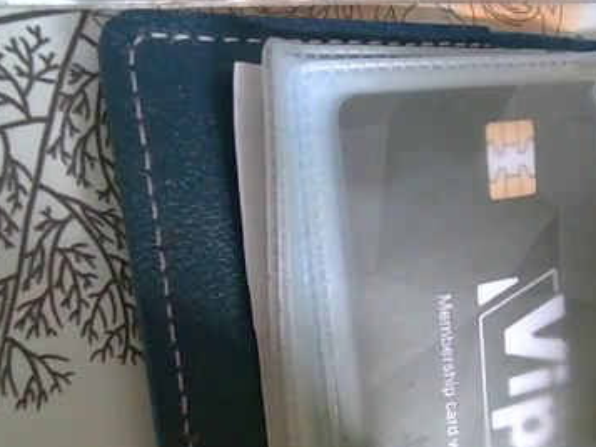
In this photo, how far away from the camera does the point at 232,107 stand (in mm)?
85

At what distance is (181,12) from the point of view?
3.33 inches

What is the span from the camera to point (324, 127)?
85 millimetres

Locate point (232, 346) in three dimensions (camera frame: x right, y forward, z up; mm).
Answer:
(-8, 84, -16)

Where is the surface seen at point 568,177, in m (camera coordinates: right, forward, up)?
(0.042, 0.099, 0.007)

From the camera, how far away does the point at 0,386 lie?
7.7cm

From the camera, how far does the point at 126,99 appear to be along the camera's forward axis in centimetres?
8.1

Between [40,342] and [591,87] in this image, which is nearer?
[40,342]

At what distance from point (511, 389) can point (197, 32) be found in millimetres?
68

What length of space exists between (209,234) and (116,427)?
27 millimetres

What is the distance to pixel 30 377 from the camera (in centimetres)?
7.9

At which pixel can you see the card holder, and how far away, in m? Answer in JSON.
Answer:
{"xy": [191, 302], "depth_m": 0.082}

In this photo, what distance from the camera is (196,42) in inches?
3.33

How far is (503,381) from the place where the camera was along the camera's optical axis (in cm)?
9.5

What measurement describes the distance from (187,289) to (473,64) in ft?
0.169

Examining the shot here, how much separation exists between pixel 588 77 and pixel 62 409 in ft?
0.295
